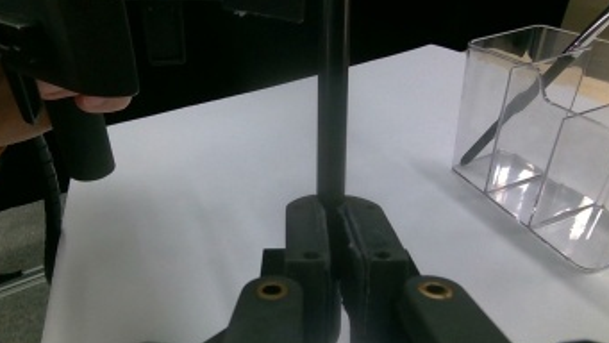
I need the length of the black handle located at x=79, y=127. Use cm. -> Lengthwise, the black handle located at x=79, y=127 comes in at around 4.1 centimetres.
I'd like to know the width of the black handle located at x=79, y=127. Use cm. -> To fit around the black handle located at x=79, y=127, the fingers should spread 2.2 centimetres.
Give me the depth of the black handle located at x=79, y=127. Use cm. -> From where the picture was taken, the black handle located at x=79, y=127 is about 18.3 centimetres away.
